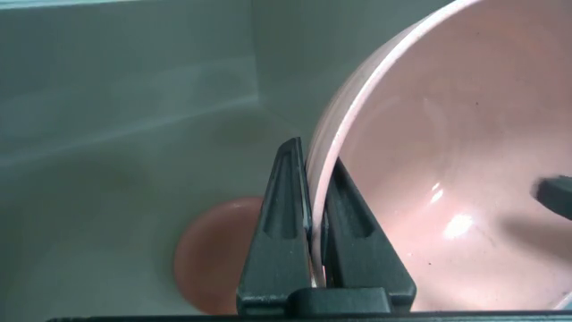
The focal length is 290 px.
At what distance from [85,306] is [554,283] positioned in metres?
0.368

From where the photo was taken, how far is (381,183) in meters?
0.149

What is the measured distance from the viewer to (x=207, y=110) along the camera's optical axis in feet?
2.054

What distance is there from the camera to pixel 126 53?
0.497 metres

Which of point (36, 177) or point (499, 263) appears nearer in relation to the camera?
point (499, 263)

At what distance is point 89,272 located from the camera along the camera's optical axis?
12.30 inches

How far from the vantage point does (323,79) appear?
476mm

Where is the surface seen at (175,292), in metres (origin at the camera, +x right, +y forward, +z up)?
(-0.114, 0.305, -0.133)

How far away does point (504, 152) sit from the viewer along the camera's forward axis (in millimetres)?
149

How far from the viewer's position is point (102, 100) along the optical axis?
1.691ft

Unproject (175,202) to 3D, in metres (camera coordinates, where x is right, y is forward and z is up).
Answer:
(-0.154, 0.416, -0.053)

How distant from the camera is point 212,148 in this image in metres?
0.529

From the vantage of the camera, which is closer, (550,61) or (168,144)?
(550,61)

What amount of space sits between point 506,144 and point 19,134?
62.9 centimetres

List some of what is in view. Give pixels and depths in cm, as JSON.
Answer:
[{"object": "red dish", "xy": [210, 259], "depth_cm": 32.5}]

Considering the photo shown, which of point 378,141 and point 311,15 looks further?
point 311,15

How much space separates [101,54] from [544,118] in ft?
1.869

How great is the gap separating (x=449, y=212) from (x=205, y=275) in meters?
0.249
